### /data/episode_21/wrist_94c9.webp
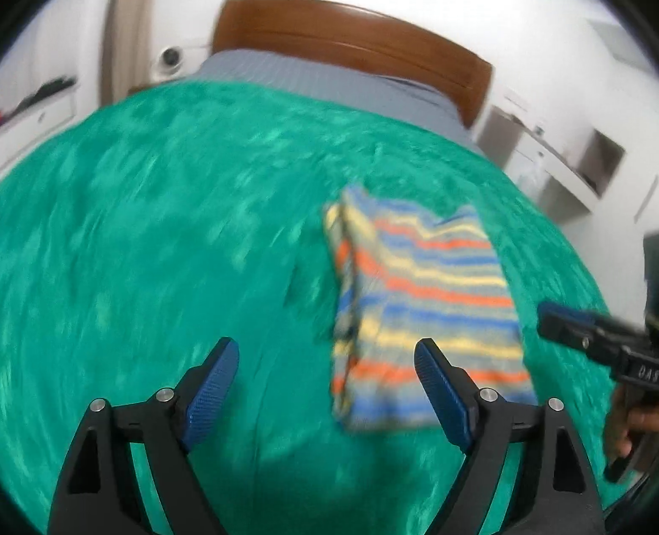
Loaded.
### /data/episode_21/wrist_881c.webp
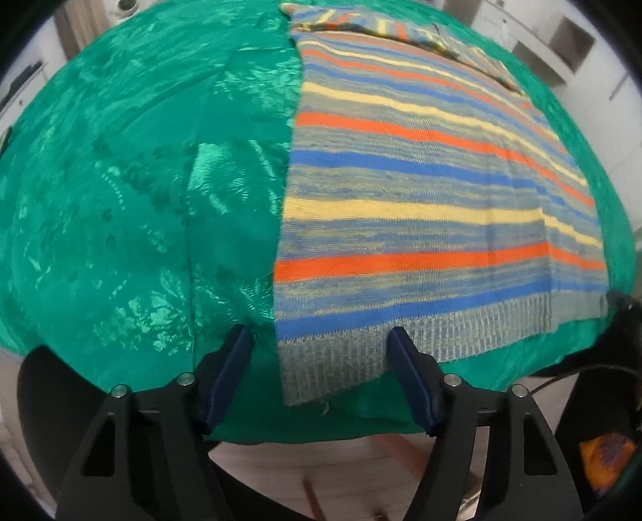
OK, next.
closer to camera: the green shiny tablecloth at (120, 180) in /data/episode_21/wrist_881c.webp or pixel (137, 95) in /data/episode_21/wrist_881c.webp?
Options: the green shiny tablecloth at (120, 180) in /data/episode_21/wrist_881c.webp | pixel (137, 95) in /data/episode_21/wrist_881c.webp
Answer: the green shiny tablecloth at (120, 180) in /data/episode_21/wrist_881c.webp
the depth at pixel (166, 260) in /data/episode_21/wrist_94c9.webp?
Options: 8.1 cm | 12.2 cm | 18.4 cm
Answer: 18.4 cm
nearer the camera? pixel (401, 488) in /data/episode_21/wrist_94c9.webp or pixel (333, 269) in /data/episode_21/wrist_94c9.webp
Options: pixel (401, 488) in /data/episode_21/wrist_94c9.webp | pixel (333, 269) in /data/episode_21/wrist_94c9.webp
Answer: pixel (401, 488) in /data/episode_21/wrist_94c9.webp
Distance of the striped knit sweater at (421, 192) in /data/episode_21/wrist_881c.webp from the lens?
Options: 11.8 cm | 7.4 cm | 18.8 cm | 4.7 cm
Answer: 11.8 cm
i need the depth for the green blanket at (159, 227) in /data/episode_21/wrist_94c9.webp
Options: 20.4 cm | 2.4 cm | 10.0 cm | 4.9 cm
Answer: 20.4 cm
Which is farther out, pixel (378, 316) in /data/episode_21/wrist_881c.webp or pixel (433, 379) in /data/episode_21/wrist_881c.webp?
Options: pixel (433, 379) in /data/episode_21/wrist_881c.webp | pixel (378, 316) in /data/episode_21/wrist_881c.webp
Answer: pixel (378, 316) in /data/episode_21/wrist_881c.webp
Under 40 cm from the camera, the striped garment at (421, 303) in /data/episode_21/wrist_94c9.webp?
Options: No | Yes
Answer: Yes
